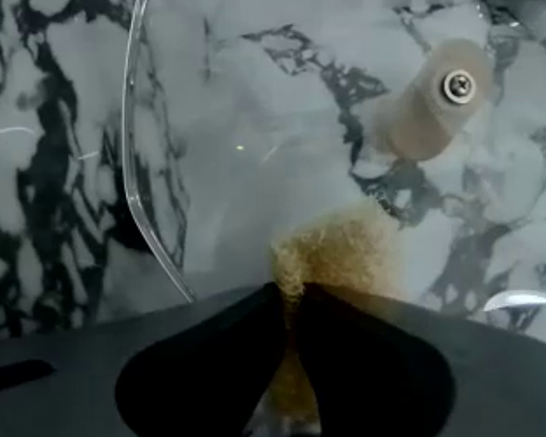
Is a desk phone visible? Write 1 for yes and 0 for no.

0

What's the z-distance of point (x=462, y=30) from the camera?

16.4 cm.

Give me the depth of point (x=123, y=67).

11.7 cm.

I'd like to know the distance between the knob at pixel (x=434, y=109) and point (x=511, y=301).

10.9 cm.

